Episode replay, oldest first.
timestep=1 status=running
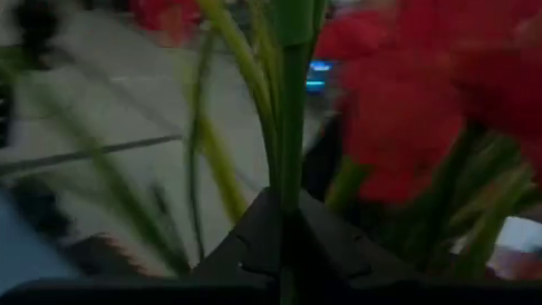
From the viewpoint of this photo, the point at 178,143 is 7.9 ft away.
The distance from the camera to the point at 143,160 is 6.6 ft.
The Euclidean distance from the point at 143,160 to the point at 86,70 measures 4.5 ft.
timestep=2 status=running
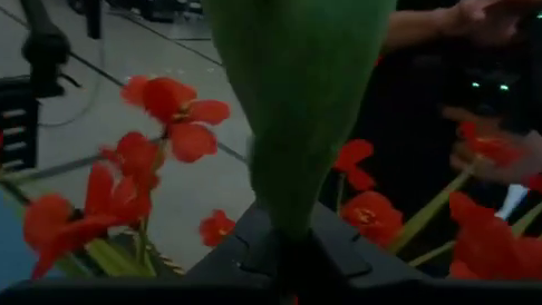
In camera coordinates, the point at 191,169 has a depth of 7.2 ft.
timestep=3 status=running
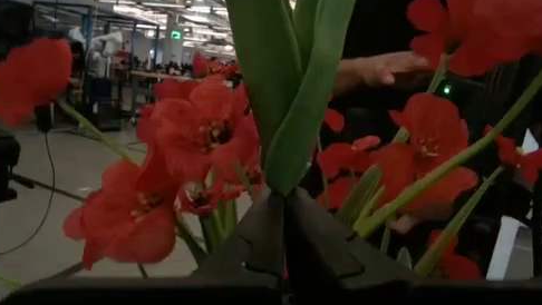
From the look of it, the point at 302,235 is 0.3 ft from the camera.
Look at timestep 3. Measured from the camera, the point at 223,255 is 0.2 ft away.
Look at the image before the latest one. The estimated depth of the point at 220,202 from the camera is 6.6 ft.
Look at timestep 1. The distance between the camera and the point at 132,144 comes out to 7.0 ft.
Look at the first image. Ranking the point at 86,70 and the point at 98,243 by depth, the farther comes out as the point at 86,70.
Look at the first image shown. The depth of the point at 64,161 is 6.0 ft.
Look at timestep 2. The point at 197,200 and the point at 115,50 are 7.8 ft apart.
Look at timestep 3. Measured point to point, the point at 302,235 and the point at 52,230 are 8.8 ft apart.
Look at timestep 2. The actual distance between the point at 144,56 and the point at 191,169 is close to 6.6 ft.
